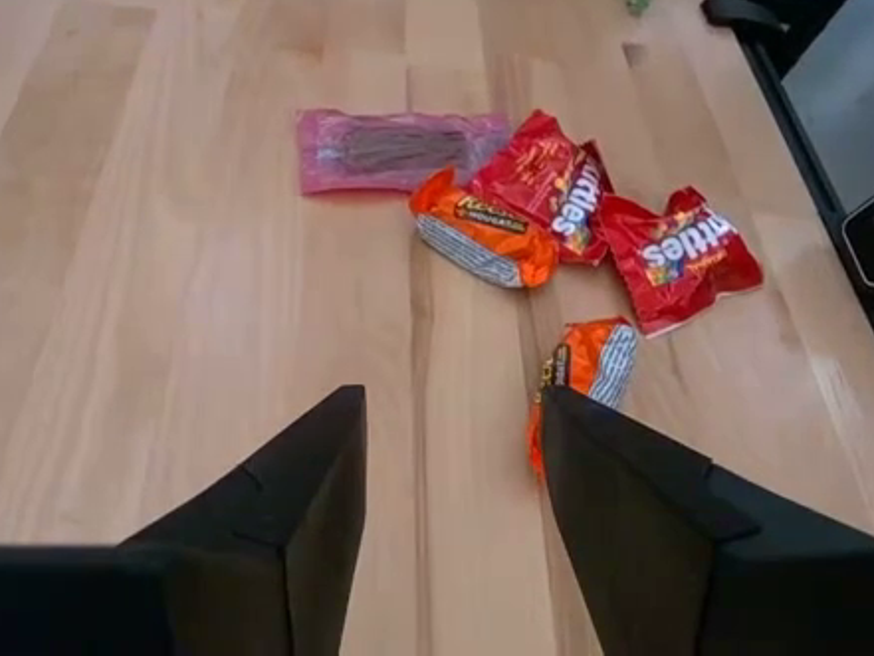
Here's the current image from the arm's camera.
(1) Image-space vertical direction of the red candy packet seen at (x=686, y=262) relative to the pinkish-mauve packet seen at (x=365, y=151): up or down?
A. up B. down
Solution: B
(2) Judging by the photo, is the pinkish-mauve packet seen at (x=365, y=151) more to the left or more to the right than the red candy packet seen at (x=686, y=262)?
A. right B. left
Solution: B
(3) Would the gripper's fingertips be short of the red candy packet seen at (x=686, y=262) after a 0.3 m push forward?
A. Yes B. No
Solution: B
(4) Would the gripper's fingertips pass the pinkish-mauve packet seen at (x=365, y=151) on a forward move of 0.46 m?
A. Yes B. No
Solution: A
